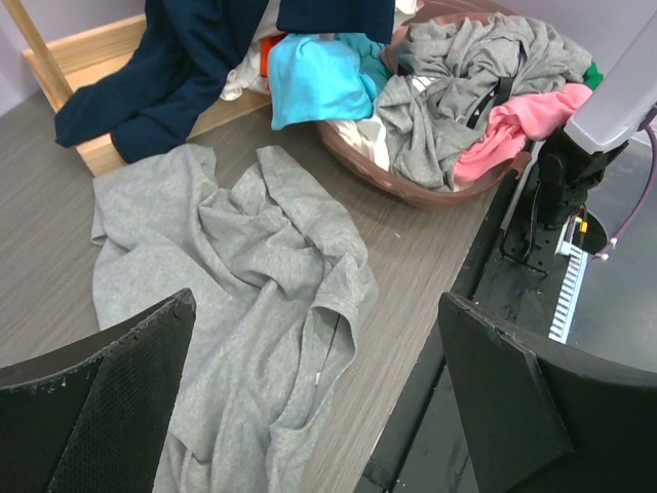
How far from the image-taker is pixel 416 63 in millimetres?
516

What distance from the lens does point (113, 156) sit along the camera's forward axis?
0.549 metres

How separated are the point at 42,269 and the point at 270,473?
1.241 feet

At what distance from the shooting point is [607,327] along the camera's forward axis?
52.9 cm

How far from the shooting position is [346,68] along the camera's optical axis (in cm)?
47.2

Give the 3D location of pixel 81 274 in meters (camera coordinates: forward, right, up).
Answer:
(0.498, -0.309, -0.032)

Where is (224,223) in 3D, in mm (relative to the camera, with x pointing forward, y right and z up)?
(489, -127, 31)

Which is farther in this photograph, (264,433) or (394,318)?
(394,318)

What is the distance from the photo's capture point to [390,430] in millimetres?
453

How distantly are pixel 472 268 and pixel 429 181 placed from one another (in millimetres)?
143

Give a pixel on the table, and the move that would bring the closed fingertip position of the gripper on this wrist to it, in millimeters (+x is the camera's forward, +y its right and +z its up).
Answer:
[411, 257], offset (404, 115, 7)

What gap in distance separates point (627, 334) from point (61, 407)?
641 mm

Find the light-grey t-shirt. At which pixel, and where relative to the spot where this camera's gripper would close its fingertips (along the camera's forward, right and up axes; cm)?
(236, 267), offset (34.8, -11.1, -0.5)

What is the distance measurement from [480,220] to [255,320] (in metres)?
0.362

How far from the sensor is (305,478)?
418 mm

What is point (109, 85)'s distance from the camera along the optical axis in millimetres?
549

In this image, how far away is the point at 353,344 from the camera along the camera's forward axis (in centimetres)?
46.3

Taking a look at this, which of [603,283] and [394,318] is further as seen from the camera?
[603,283]

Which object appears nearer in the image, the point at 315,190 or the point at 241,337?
the point at 241,337
